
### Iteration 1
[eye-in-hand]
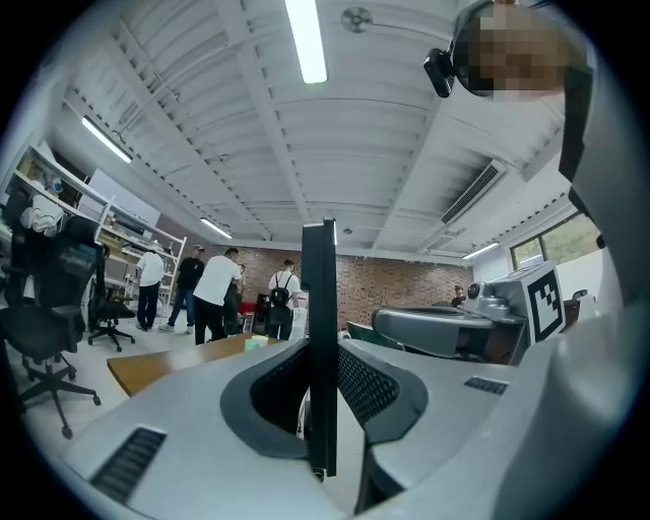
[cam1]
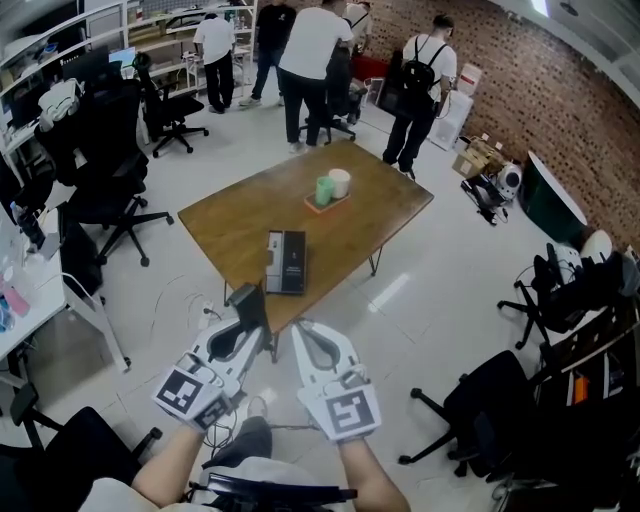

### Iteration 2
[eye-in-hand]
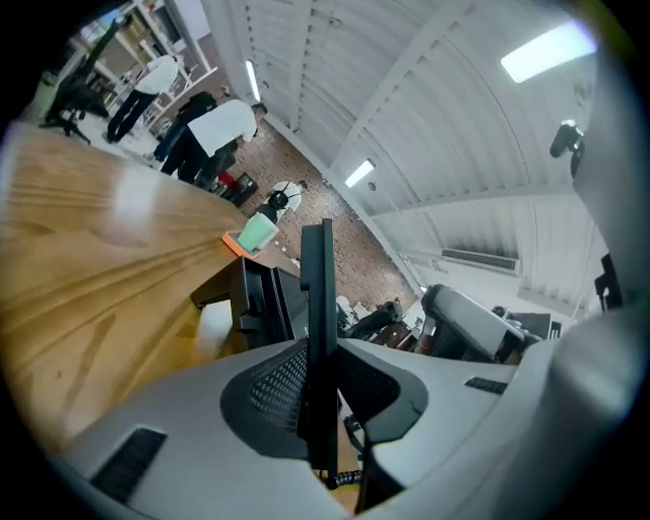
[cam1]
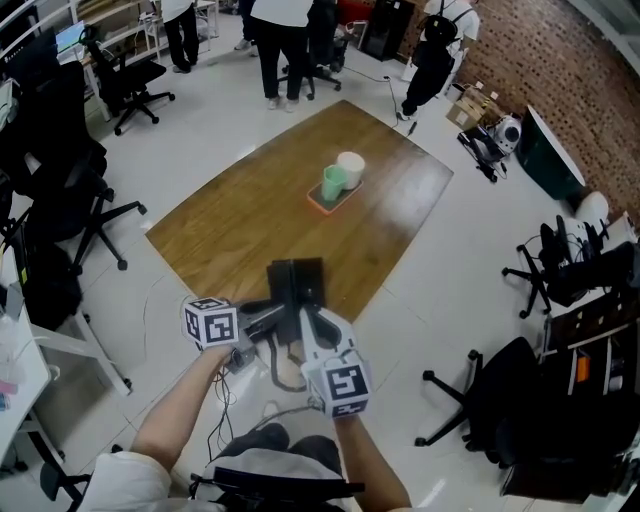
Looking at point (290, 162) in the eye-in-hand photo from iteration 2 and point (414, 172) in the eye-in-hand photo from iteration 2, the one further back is point (290, 162) in the eye-in-hand photo from iteration 2.
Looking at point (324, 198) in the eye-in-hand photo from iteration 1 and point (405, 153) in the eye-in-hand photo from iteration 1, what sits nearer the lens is point (405, 153) in the eye-in-hand photo from iteration 1.
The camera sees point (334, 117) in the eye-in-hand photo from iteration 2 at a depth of 2.27m.
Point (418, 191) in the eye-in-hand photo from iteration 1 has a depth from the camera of 2.19m.
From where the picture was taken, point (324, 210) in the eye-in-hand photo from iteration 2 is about 3.95m away.
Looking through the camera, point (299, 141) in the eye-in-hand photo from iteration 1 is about 1.65m away.
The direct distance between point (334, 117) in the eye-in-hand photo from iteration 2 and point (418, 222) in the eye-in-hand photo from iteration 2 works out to 2.65m.
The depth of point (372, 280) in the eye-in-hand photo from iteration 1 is 4.02m.
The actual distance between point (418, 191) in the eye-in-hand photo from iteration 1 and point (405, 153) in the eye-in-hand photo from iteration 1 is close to 0.79m.
